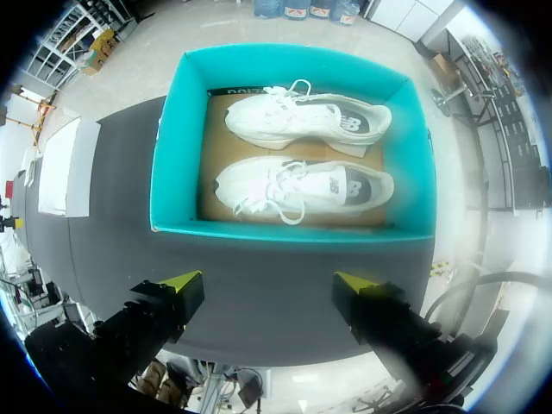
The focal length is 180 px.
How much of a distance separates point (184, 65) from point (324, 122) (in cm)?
24.3

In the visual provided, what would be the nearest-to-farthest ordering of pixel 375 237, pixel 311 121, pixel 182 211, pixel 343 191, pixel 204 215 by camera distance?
1. pixel 375 237
2. pixel 343 191
3. pixel 311 121
4. pixel 182 211
5. pixel 204 215

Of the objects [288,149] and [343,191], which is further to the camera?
[288,149]

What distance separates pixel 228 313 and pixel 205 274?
0.103 metres

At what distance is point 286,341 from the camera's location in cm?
35.1

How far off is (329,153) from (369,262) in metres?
0.250

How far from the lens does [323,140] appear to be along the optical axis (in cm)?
31.5

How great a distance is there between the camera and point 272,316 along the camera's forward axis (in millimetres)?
350

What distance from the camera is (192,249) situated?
0.348m

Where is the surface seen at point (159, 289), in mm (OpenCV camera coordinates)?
(-52, 38, 68)

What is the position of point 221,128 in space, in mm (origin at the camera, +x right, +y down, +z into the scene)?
(-99, -162, 334)

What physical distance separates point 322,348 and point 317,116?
516 mm

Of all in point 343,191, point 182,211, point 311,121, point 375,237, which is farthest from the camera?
point 182,211

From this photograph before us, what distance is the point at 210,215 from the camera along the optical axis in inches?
13.24

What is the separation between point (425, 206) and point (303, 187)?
207mm

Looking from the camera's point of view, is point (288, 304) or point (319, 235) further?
point (288, 304)

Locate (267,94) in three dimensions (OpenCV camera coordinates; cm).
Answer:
(-0.4, -19.7, 26.9)

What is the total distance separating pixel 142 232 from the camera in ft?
1.140

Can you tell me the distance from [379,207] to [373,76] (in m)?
0.261

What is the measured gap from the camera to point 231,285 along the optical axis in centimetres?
34.9

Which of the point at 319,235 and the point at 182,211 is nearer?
the point at 319,235

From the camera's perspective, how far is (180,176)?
258mm

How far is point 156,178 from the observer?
193 mm
